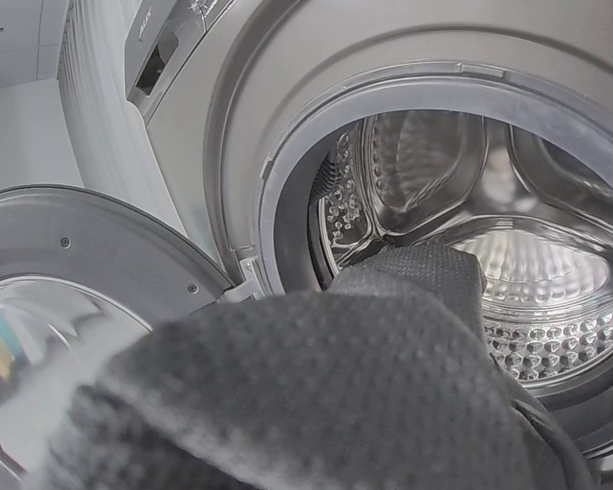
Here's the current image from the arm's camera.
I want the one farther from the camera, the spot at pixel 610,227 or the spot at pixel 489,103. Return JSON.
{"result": "spot at pixel 610,227"}
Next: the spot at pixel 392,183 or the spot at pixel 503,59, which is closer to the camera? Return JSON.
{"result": "spot at pixel 503,59"}
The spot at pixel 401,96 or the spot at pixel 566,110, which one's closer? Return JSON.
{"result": "spot at pixel 566,110"}
